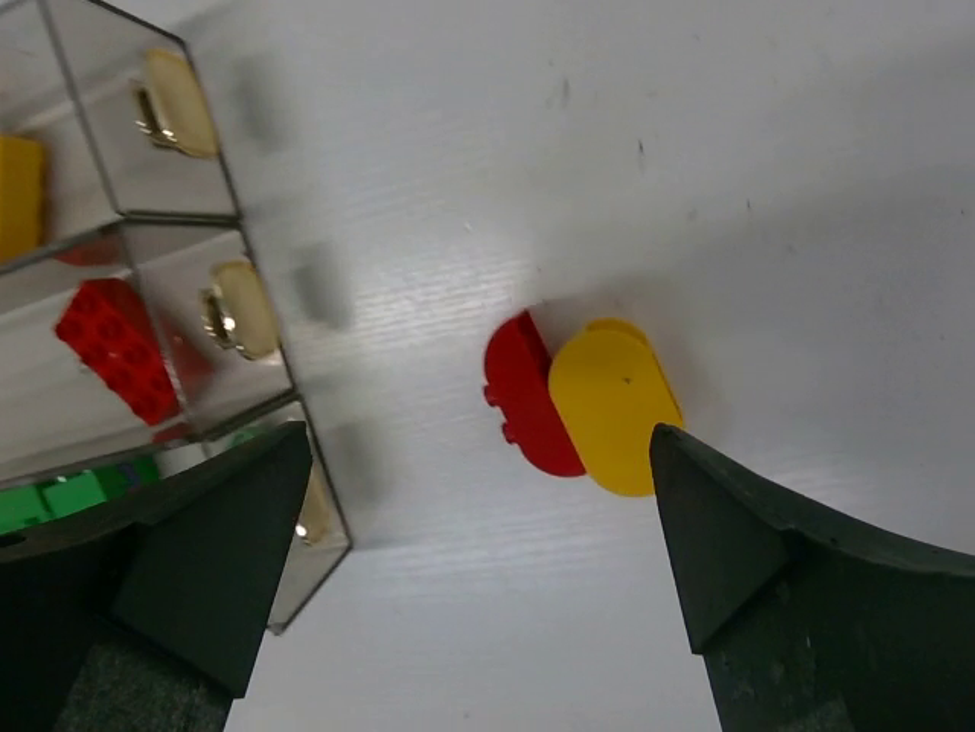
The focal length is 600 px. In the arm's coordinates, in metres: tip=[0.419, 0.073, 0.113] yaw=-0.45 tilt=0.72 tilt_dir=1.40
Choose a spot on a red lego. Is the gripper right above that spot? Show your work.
Red lego: at (515, 357)
Spot straight below the gripper: (531, 379)
Error right in the picture: about -0.006 m
Error up in the picture: about 0.007 m
Picture right, in the arm's axes = (cos(yaw), sin(yaw)) = (cos(-0.45), sin(-0.45)) = (0.900, -0.435)
Picture up, in the arm's axes = (-sin(yaw), cos(yaw)) = (0.435, 0.900)
Move = error right * picture right + error up * picture up = -0.006 * (0.900, -0.435) + 0.007 * (0.435, 0.900) = (-0.002, 0.009) m
New position = tip + move = (0.419, 0.073) + (-0.002, 0.009) = (0.417, 0.082) m
Length of the move = sqrt((-0.002)^2 + 0.009^2) = 0.009 m
Lined up (within 0.02 m)? 0.009 < 0.02, so yes
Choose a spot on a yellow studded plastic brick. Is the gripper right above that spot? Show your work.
Yellow studded plastic brick: at (607, 385)
Spot straight below the gripper: (531, 379)
Error right in the picture: about 0.028 m
Error up in the picture: about 0.000 m
Picture right, in the arm's axes = (cos(yaw), sin(yaw)) = (cos(-0.45), sin(-0.45)) = (0.900, -0.435)
Picture up, in the arm's axes = (-sin(yaw), cos(yaw)) = (0.435, 0.900)
Move = error right * picture right + error up * picture up = 0.028 * (0.900, -0.435) + 0.000 * (0.435, 0.900) = (0.025, -0.012) m
New position = tip + move = (0.419, 0.073) + (0.025, -0.012) = (0.444, 0.061) m
Length of the move = sqrt(0.025^2 + (-0.012)^2) = 0.028 m
Lined up (within 0.02 m)? 0.028 >= 0.02, so no
